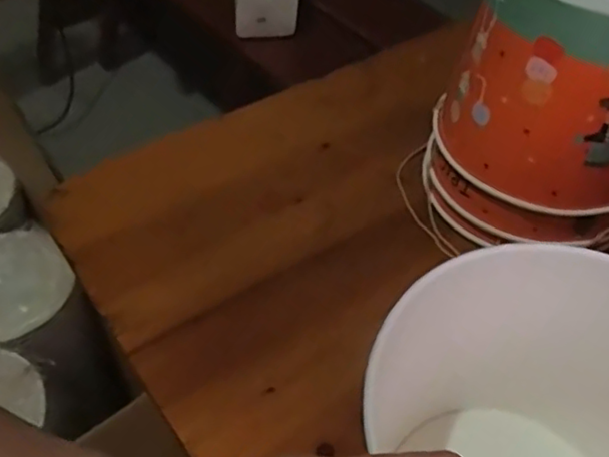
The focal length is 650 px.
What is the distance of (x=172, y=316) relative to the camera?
1.407ft

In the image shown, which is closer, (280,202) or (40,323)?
(280,202)

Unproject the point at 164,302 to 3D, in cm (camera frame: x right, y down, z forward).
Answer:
(-9.2, 4.9, 43.6)

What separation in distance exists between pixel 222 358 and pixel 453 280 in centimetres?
17.3

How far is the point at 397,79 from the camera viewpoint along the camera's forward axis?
1.964 feet

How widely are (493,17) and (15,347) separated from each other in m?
0.578

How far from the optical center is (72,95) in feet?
5.064

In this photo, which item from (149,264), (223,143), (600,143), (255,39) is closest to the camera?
(600,143)

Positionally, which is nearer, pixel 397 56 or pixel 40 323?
pixel 397 56

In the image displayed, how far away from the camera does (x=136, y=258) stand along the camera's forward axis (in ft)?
1.489

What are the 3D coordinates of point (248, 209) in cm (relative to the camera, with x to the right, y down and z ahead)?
(-4.1, -1.4, 47.8)

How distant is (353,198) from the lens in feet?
1.640

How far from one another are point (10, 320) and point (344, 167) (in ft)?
1.347

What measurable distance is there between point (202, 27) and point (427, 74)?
887 mm

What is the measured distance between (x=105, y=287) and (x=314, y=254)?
0.468 ft

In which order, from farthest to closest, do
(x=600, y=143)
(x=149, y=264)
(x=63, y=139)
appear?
(x=63, y=139), (x=149, y=264), (x=600, y=143)

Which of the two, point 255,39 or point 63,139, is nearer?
point 255,39

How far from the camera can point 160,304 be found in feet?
1.424

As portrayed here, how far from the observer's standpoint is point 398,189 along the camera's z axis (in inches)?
19.89

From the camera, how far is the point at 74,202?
18.62 inches

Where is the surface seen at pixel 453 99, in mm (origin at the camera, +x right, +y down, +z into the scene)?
(105, -91, 451)

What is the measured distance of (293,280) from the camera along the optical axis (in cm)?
44.6

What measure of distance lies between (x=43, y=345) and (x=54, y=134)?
988mm
